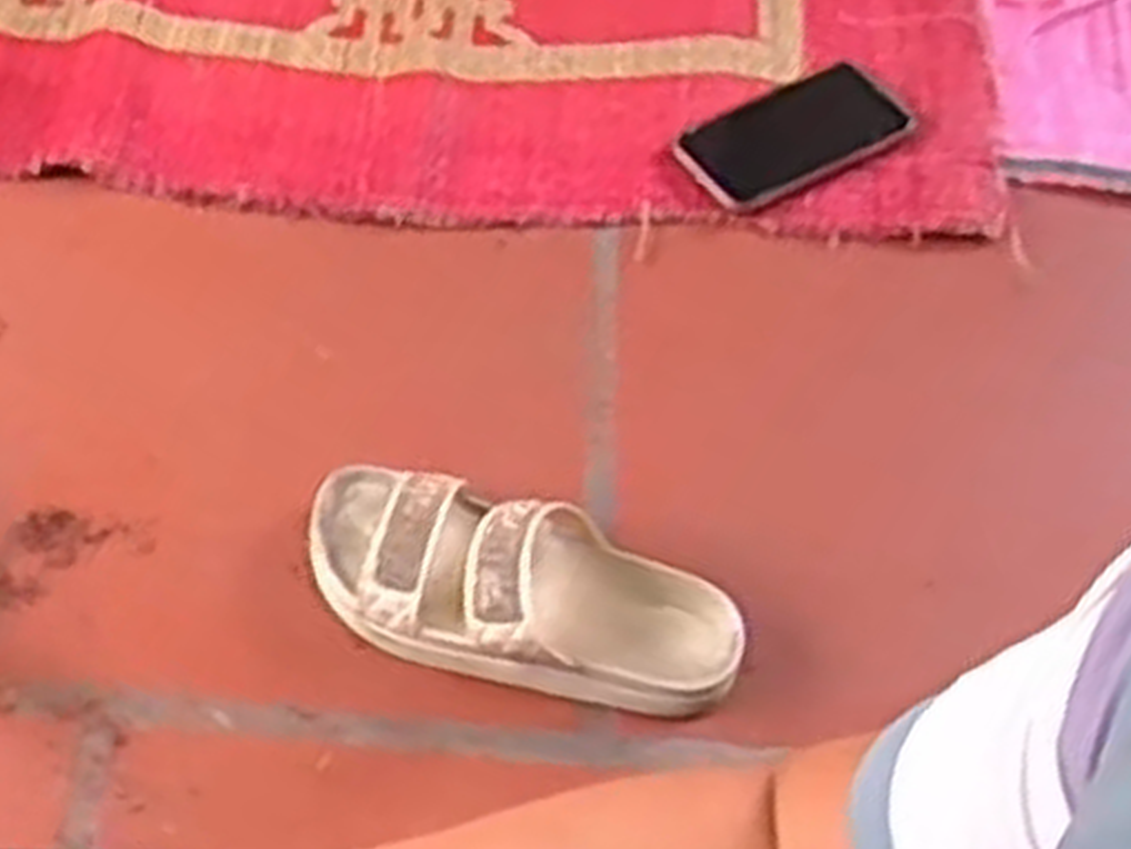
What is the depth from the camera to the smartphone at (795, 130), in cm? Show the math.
Opposite edges: (695, 182), (890, 92)
True span across the view: about 13.9 cm
Span in pixels = sqrt((890 - 695)^2 + (182 - 92)^2) = 215 px
Focal length: about 1590 px
Distance = focal length * true span / span in pixels = 1590 * 13.9 / 215 = 102.8 cm
